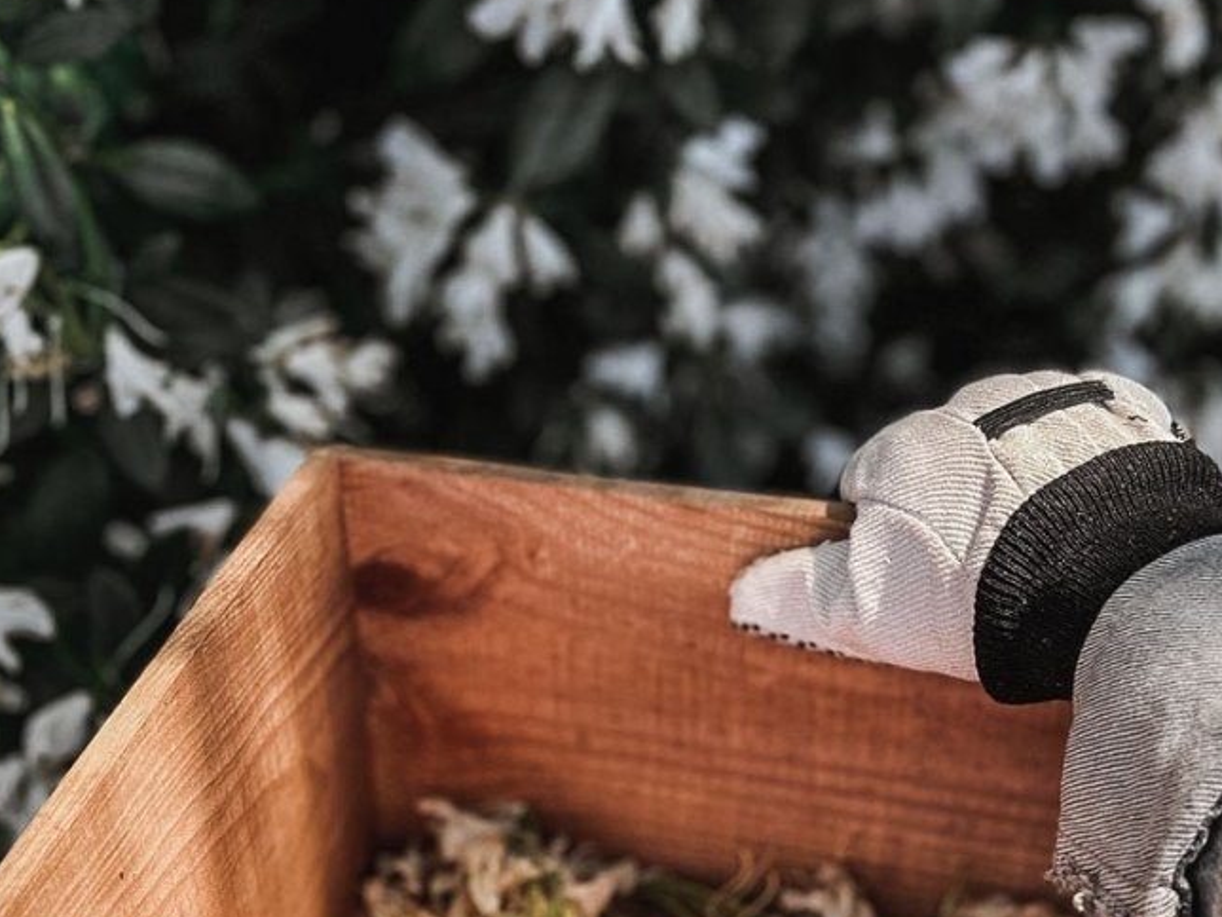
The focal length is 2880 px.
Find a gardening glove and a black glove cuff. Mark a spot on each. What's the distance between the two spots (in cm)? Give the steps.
Gardening glove: pixel (995, 534), depth ≈ 79.0 cm
Black glove cuff: pixel (1084, 559), depth ≈ 78.1 cm
Difference across the image ≈ 2.4 cm
Depth difference = 79.0 - 78.1 = 0.9 cm
Distance = √(difference across the image² + depth difference²) = √(2.4² + 0.9²) = 2.6 cm
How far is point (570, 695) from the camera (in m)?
0.948
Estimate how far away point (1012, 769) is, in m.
0.911
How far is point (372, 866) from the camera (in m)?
0.995
